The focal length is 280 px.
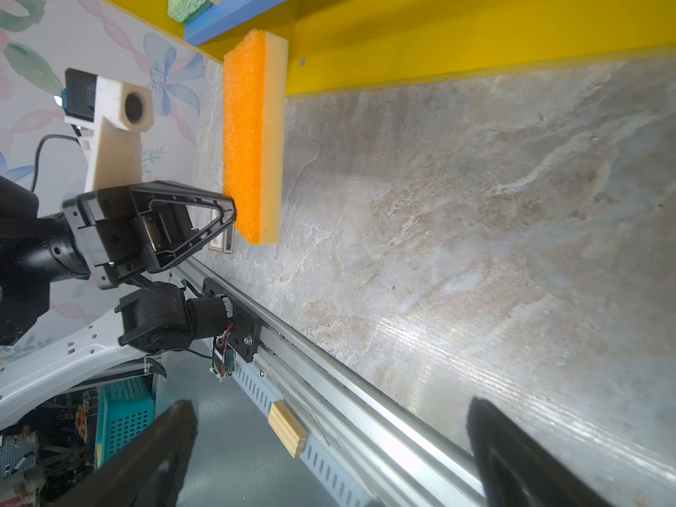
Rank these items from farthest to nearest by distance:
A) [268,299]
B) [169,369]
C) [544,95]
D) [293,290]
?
[169,369] > [268,299] > [293,290] > [544,95]

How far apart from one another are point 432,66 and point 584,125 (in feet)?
0.405

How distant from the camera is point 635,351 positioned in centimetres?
17.1

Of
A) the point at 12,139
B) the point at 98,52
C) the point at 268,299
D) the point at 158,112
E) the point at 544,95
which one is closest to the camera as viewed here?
the point at 544,95

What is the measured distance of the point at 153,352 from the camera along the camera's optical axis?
1.287ft

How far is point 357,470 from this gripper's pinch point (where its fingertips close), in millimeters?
262

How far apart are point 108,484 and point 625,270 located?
0.252 metres

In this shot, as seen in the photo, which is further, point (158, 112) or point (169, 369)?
point (169, 369)

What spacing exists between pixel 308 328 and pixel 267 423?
0.524ft

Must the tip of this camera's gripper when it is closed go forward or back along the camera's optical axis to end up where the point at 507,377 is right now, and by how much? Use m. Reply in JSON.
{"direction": "forward", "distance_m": 0.119}

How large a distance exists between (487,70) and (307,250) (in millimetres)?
247

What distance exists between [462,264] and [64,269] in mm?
336

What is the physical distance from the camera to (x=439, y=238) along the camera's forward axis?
252 millimetres

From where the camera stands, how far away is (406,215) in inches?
10.76

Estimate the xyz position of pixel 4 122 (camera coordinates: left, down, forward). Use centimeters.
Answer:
(54.8, -20.3, 45.1)

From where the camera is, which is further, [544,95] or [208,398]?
[208,398]

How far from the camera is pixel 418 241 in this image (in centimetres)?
26.4

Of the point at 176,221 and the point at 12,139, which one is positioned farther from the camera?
the point at 12,139

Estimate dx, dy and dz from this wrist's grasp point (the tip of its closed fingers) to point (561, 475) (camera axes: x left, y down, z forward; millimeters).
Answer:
(-55, -3, -27)

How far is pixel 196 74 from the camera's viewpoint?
64.0 cm

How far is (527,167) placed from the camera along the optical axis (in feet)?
0.690

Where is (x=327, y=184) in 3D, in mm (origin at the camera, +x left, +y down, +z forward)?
(14, -78, 346)

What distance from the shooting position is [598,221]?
18.4 centimetres

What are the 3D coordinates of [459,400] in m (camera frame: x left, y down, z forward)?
(-0.100, 0.113, 0.236)

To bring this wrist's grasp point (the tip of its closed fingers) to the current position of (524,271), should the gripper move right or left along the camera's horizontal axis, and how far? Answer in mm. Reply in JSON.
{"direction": "right", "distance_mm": 138}

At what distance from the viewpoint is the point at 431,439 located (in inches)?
9.86
